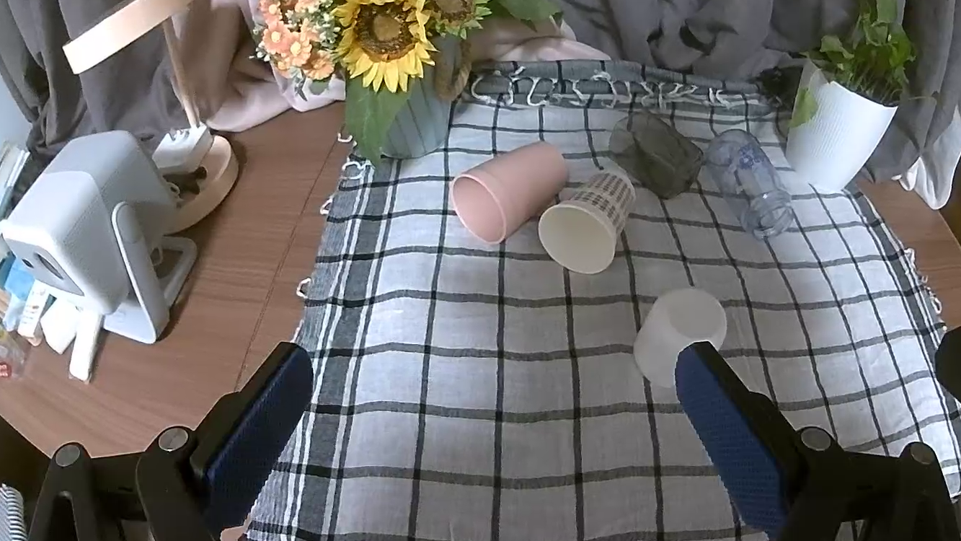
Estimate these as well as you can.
[request] With depth measured from the camera, does `depth(the sunflower vase) > depth(the frosted white cup @ (680,333))` hold?
[reply] Yes.
[request] If the photo were rotated 180 degrees, which side would the frosted white cup @ (680,333) end up on, left or right?
[reply] Left.
[request] In a depth image where larger numbers mean farther from the camera, which would have the smaller value, the frosted white cup @ (680,333) or the sunflower vase?
[reply] The frosted white cup.
[request] Of the left or right border of the picture, which does the frosted white cup @ (680,333) sit away from?
[reply] Left.
